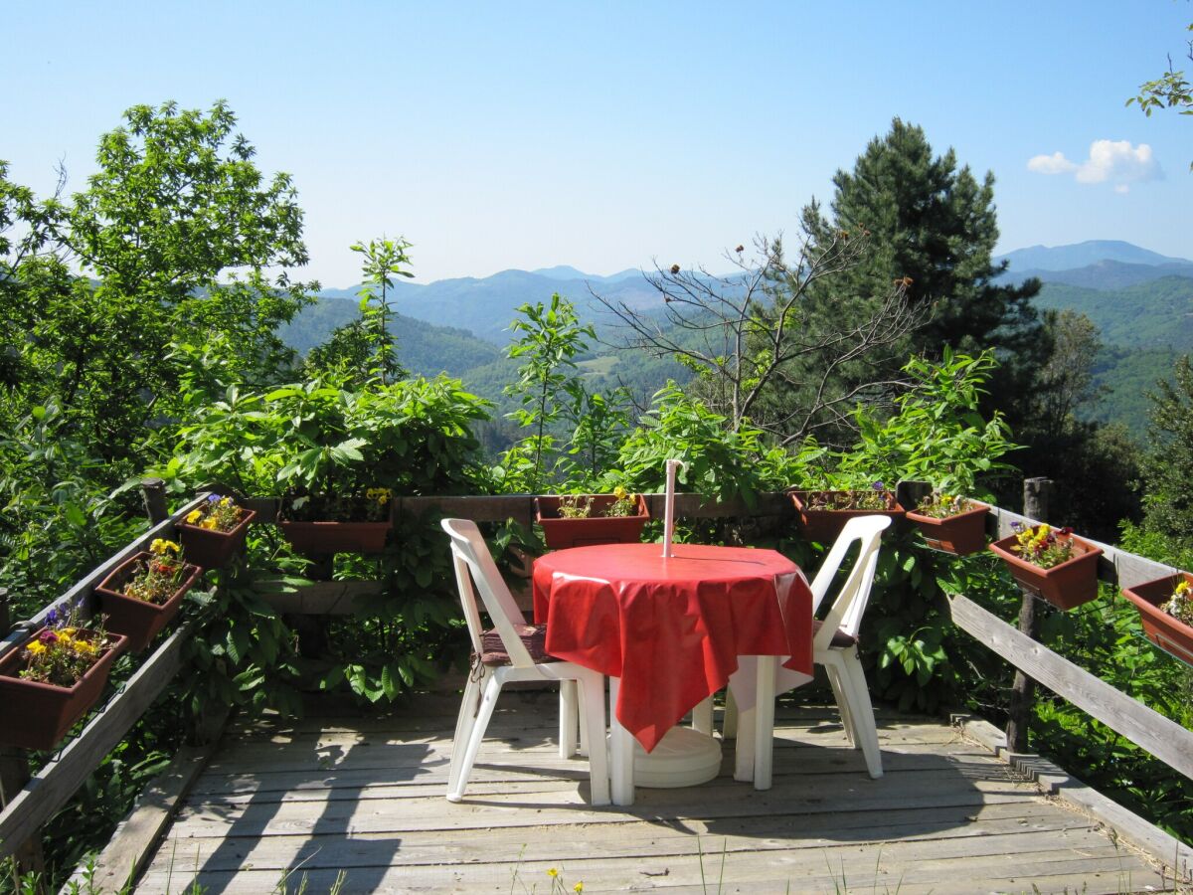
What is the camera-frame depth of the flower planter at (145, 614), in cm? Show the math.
Opposite edges: (200, 568), (129, 649)
Actual span across the line of sight ≈ 30.0 cm
Span in the image = sqrt((200 - 129)^2 + (649 - 568)^2) = 108 px
Focal length ≈ 950 px
Distance from the camera = focal length * actual span / span in the image = 950 * 30.0 / 108 = 263.9 cm
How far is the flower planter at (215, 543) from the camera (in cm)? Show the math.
Opposite edges: (177, 525), (249, 525)
Actual span across the line of sight ≈ 24.7 cm
Span in the image = 249 - 177 = 72 px
Distance from the camera = focal length * actual span / span in the image = 950 * 24.7 / 72 = 325.9 cm
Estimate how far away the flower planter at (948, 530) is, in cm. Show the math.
Opposite edges: (909, 520), (990, 508)
Actual span across the line of sight ≈ 30.7 cm
Span in the image = sqrt((990 - 909)^2 + (520 - 508)^2) = 82 px
Distance from the camera = focal length * actual span / span in the image = 950 * 30.7 / 82 = 355.7 cm
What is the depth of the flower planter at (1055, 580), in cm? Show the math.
Opposite edges: (990, 549), (1101, 550)
Actual span across the line of sight ≈ 34.0 cm
Span in the image = sqrt((1101 - 990)^2 + (550 - 549)^2) = 111 px
Distance from the camera = focal length * actual span / span in the image = 950 * 34.0 / 111 = 291.0 cm
